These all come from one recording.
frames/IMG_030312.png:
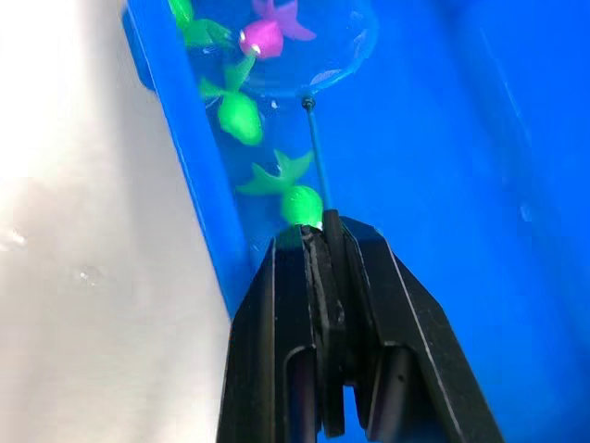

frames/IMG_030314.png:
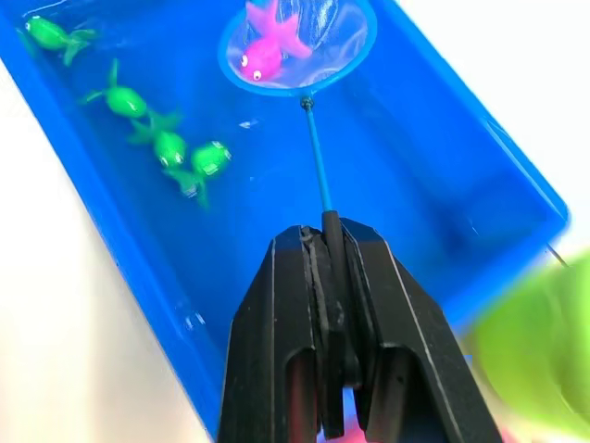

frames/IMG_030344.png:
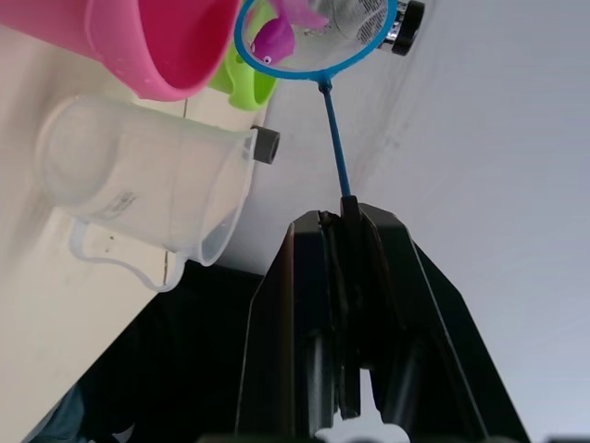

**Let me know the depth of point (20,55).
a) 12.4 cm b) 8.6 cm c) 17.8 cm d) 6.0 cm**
c)

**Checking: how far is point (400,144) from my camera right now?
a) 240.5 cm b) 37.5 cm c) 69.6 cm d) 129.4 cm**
c)

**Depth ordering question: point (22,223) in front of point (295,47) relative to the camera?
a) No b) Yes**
a)

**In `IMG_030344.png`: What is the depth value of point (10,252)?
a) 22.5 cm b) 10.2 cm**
a)

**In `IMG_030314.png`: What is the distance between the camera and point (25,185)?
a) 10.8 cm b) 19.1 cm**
b)

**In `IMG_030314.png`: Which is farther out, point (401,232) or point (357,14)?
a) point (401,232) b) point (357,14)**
a)

